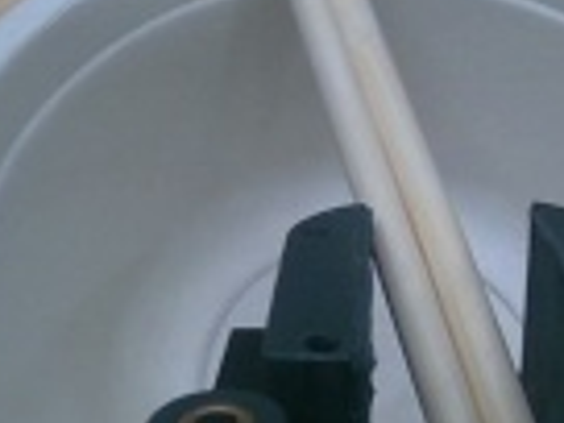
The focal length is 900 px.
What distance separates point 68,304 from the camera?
0.419 feet

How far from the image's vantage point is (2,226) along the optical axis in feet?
0.38

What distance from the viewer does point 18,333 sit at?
4.62 inches

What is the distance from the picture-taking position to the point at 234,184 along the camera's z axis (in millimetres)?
151

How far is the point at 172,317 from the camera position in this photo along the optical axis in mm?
146

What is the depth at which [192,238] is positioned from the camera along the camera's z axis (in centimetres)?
14.9

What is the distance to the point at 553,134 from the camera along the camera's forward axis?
14.7cm

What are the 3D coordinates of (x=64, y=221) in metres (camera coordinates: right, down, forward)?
(-0.030, 0.002, 0.127)

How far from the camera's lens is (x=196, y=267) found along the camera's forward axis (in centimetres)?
14.9

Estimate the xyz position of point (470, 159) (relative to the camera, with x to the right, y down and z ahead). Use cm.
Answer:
(3.3, -0.9, 15.4)

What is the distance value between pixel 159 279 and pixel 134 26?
40 mm

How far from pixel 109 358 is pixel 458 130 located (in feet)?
0.22

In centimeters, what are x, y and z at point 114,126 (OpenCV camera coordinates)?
(-2.4, -1.2, 13.2)

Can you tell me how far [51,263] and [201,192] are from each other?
1.24 inches

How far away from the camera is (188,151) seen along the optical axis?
0.473ft
